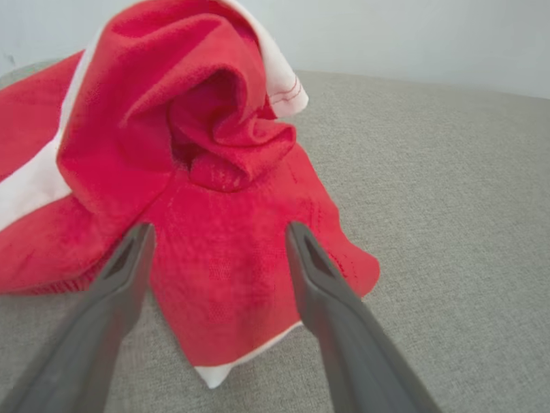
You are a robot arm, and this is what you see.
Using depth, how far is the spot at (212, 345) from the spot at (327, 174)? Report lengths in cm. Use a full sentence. The real-world distance between the spot at (212, 345) and the spot at (327, 174) is approximately 12.0 centimeters.
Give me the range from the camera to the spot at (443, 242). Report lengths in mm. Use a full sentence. The spot at (443, 242) sits 186 millimeters from the camera.
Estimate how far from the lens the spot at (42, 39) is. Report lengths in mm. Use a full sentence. The depth of the spot at (42, 39) is 356 millimeters.
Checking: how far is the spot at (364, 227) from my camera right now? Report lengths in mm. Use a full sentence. Along the camera's viewing axis, the spot at (364, 227) is 178 millimeters out.
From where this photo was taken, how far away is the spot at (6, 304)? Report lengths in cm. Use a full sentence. The z-distance from the camera to the spot at (6, 304) is 11.7 centimeters.
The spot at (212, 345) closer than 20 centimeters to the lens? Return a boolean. true
